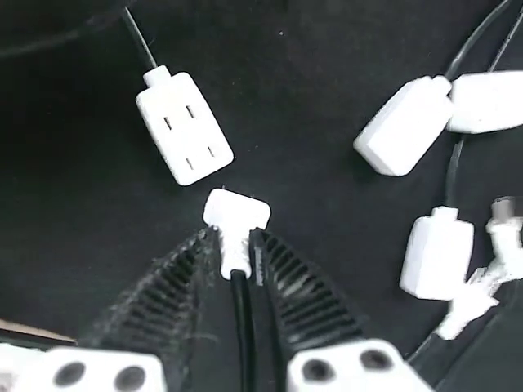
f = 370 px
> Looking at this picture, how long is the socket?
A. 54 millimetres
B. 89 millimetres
A
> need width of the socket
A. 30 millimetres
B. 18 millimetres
A
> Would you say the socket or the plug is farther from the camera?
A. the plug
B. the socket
B
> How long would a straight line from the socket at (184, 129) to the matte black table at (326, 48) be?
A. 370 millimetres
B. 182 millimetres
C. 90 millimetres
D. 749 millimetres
C
